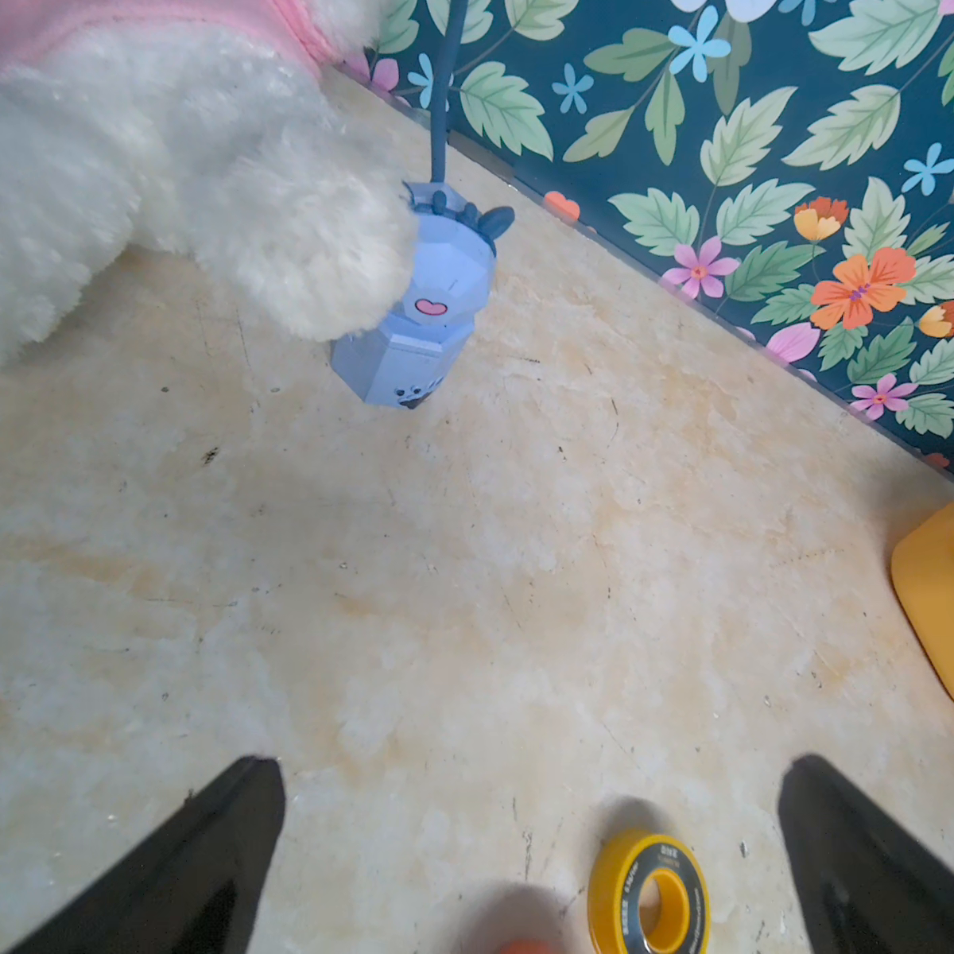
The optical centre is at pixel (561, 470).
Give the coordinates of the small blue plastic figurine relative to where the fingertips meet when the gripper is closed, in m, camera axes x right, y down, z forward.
(-0.070, -0.101, 0.154)

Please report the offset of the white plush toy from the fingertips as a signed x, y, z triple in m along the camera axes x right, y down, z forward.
(-0.160, -0.160, 0.083)

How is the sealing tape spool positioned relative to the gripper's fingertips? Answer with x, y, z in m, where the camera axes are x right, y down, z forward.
(0.045, 0.109, 0.143)

